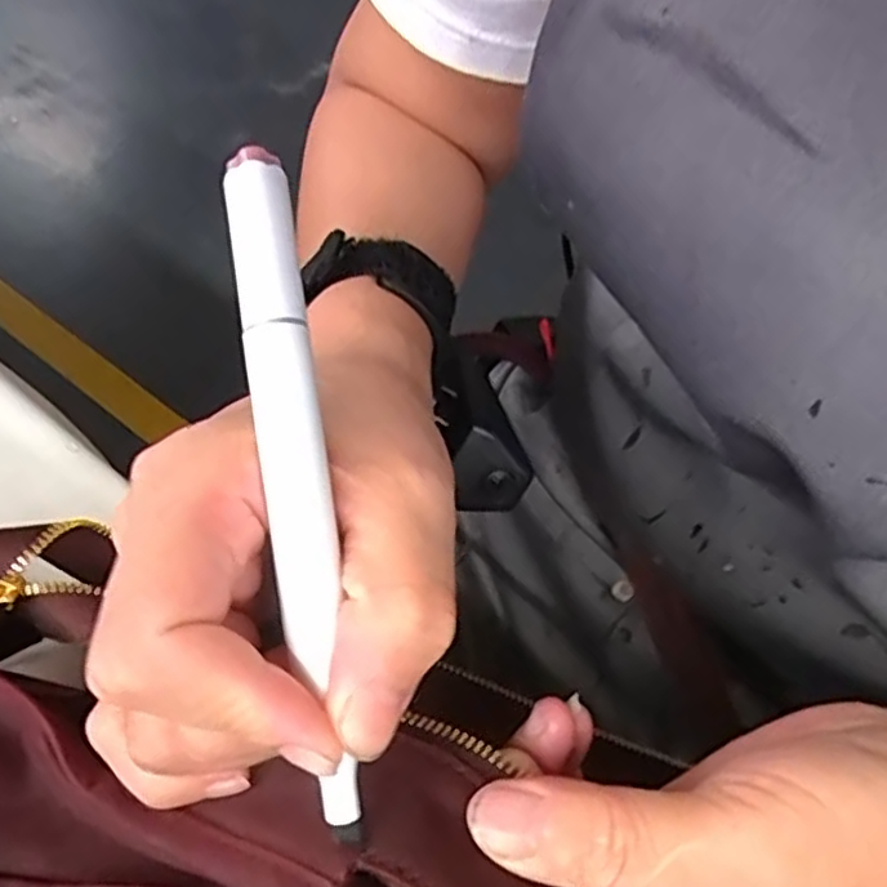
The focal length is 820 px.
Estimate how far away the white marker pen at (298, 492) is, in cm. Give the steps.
Opposite edges: (250, 147), (347, 842)
True size across the view ≈ 13.6 cm
Apparent size = √((347 - 250)² + (842 - 147)²) = 702 px
Distance from the camera = focal length × true size / apparent size = 820 × 13.6 / 702 = 15.9 cm
